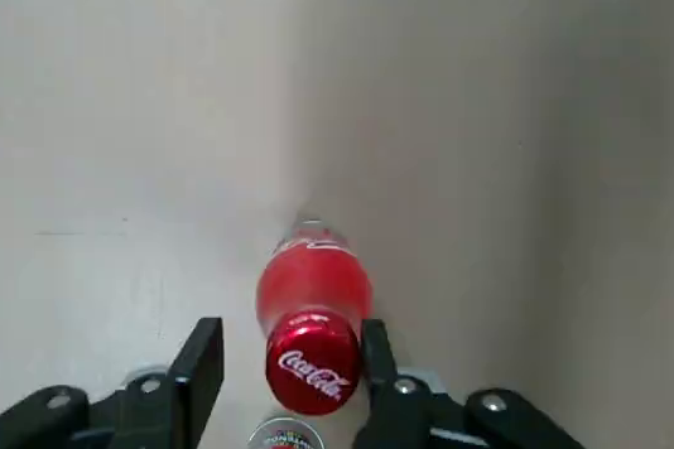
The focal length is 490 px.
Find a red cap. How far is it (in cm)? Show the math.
Position in the image: (312, 347)
Opposite edges: (313, 310), (313, 414)
Size in pixels = 414 - 310 = 104 px
Physical size ≈ 3.0 cm
Depth = focal length * physical size / size in pixels = 490 * 3.0 / 104 = 14.1 cm
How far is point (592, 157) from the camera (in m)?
0.322
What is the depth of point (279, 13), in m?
0.321
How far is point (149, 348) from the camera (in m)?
0.325
